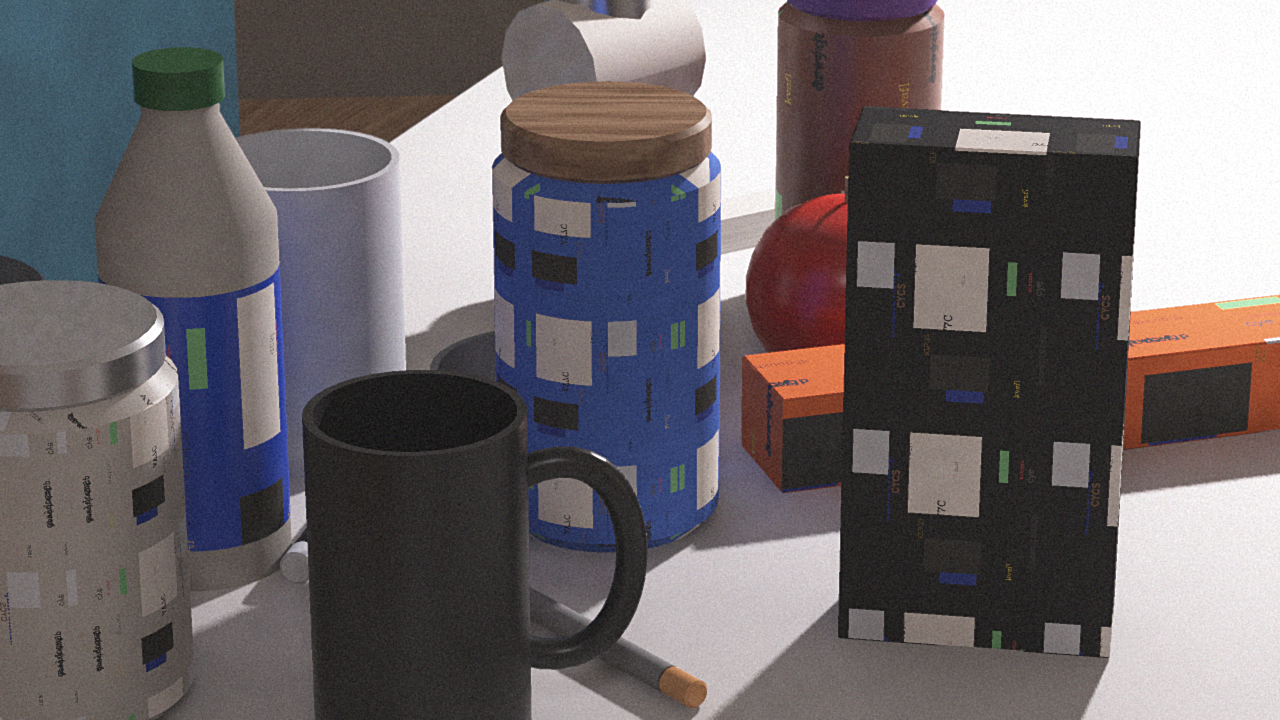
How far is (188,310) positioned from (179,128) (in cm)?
6.0

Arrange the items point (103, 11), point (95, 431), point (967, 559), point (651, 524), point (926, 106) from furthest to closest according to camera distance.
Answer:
point (103, 11) → point (926, 106) → point (651, 524) → point (967, 559) → point (95, 431)

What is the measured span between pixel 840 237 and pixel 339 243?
20.0cm

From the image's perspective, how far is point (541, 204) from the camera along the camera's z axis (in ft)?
3.673

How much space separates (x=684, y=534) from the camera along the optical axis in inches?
46.25

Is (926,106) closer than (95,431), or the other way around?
(95,431)

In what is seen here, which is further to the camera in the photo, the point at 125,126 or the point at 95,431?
the point at 125,126

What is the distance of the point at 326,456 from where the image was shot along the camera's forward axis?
0.983 metres

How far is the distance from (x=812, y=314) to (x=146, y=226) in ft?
0.954

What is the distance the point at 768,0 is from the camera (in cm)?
183.5

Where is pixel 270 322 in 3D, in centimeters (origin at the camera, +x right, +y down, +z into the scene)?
(-12.5, -1.3, 112.2)

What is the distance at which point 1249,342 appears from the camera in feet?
4.105

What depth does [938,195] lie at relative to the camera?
40.98 inches

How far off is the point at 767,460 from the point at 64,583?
12.26 inches

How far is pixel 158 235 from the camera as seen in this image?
109.2cm

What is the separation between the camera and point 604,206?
1.113 metres

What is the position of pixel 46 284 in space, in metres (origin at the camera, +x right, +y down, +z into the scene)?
(-0.187, -0.024, 1.050)
